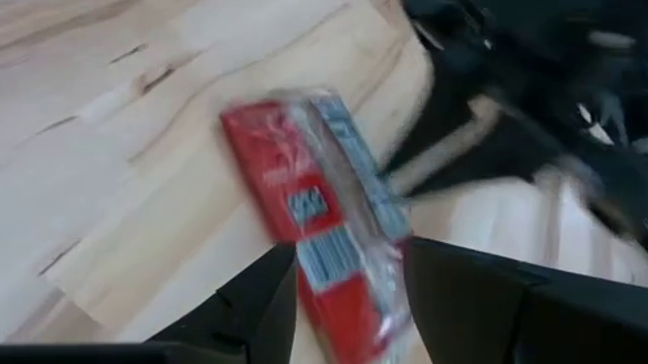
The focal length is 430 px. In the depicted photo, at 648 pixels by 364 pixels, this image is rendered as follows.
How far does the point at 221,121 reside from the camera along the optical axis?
256 mm

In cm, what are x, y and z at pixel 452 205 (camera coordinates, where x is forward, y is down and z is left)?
(35.5, 2.0, -10.6)

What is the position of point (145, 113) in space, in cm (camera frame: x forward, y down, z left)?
(22.9, -3.7, 9.8)

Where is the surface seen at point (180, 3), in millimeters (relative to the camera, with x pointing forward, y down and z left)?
(280, -119, 95)

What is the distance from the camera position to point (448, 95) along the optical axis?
0.22m

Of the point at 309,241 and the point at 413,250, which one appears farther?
the point at 309,241

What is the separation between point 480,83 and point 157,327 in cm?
19.2

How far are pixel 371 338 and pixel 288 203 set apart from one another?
90 millimetres

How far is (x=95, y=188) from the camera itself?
0.645 ft

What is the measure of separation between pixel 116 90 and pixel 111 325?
0.12 metres

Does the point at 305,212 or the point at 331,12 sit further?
the point at 331,12

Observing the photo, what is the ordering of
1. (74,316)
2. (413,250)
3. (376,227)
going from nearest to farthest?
(413,250) < (74,316) < (376,227)

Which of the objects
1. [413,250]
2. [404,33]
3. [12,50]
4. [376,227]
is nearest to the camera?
[413,250]

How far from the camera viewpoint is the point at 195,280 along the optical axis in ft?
0.67

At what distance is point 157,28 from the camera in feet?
0.85

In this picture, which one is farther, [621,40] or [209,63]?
[209,63]

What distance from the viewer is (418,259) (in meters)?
0.09

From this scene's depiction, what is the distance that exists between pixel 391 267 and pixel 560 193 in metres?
0.32

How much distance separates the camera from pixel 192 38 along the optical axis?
272 mm

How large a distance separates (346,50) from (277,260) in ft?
1.00

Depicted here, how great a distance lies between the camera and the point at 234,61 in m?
0.28

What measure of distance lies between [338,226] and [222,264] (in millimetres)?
74

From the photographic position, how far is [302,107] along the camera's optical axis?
28.3cm
